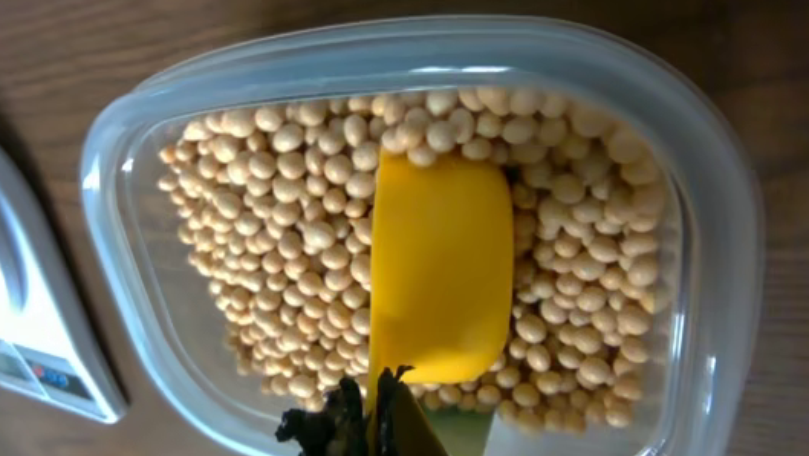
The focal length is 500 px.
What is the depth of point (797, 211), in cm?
13.0
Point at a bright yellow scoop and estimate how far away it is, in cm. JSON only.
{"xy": [442, 210], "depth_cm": 10.8}
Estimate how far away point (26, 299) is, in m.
0.293
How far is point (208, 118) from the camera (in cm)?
13.5
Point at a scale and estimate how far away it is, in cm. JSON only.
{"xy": [20, 328], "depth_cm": 31.7}
